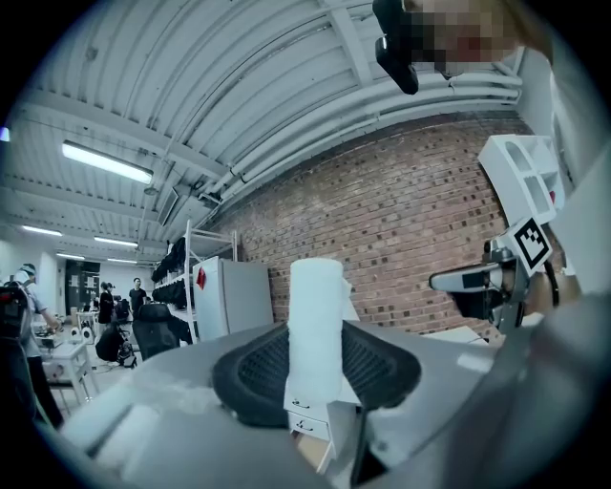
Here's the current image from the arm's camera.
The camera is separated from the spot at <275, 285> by 1378mm.
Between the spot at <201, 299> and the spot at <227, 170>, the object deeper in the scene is the spot at <227, 170>.
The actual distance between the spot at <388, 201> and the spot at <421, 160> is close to 466mm.
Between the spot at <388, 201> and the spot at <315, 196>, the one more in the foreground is the spot at <388, 201>.
